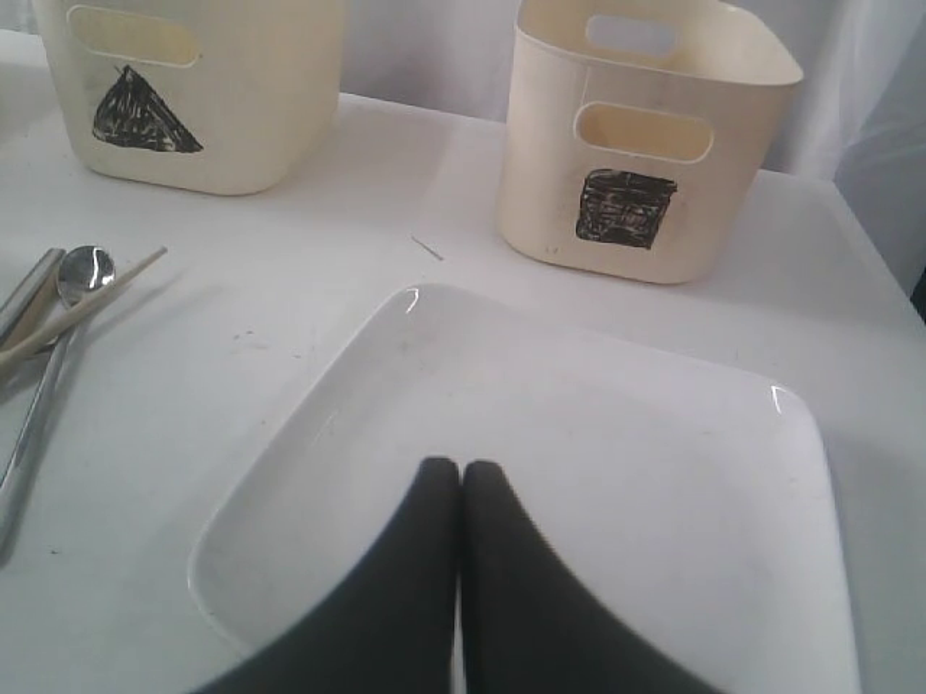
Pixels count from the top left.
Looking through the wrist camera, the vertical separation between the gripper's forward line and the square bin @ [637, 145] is 1.5 cm up.
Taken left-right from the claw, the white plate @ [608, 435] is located 7.9 cm right.
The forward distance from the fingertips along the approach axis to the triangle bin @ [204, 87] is 39.8 cm.
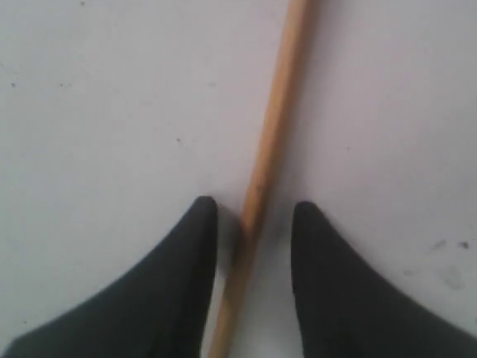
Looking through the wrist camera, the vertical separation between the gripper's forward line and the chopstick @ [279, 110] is 3.9 cm up.
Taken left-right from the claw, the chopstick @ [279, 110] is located 0.7 cm right.
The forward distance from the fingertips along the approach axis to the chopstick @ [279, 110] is 1.2 cm.
